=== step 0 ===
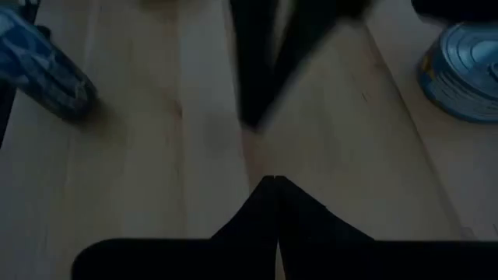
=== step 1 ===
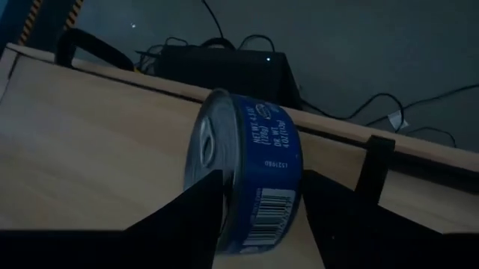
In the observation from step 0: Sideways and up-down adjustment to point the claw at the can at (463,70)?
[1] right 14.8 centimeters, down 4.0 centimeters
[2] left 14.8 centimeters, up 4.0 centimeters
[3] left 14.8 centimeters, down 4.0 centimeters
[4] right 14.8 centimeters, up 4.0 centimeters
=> 4
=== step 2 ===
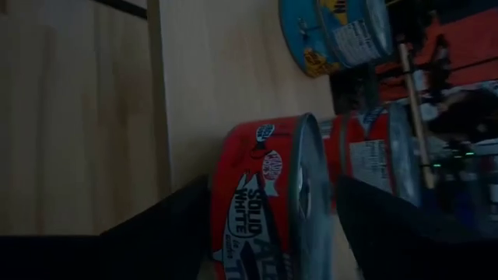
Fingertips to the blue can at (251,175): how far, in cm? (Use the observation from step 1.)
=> 1.6 centimeters
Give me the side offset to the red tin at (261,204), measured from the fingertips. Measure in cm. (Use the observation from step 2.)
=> Left 0.7 centimeters
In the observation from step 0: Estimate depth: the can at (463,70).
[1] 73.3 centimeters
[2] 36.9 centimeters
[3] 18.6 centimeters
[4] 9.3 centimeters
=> 3
